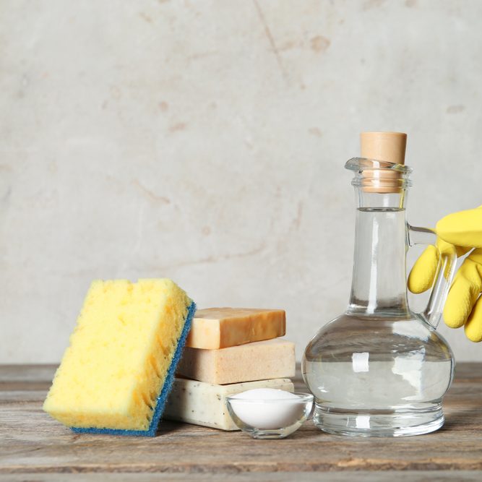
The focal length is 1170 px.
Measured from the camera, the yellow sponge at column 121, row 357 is 820 mm away.
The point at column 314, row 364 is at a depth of 802 mm.
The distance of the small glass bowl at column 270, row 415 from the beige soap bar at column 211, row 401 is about 66 mm.
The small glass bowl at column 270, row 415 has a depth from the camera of 791 mm.
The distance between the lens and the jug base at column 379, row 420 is 800 mm.
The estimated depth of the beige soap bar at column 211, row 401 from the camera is 839 mm.
